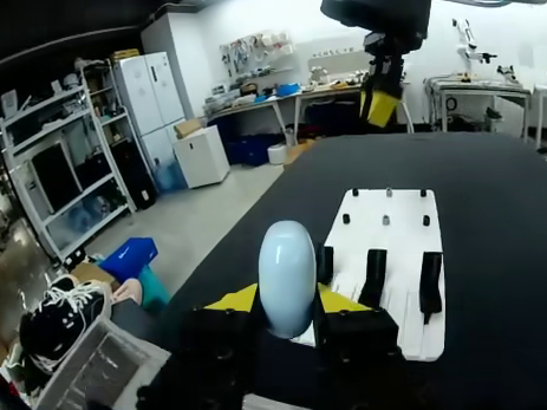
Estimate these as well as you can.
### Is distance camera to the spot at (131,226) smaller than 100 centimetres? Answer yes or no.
No

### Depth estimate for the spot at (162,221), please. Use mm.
About 2372 millimetres

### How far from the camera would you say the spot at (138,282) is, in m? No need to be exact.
About 0.70 metres

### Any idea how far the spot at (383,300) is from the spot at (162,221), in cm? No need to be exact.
About 248 centimetres

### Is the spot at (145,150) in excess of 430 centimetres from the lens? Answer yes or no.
No

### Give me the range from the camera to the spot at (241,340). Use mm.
About 65 millimetres

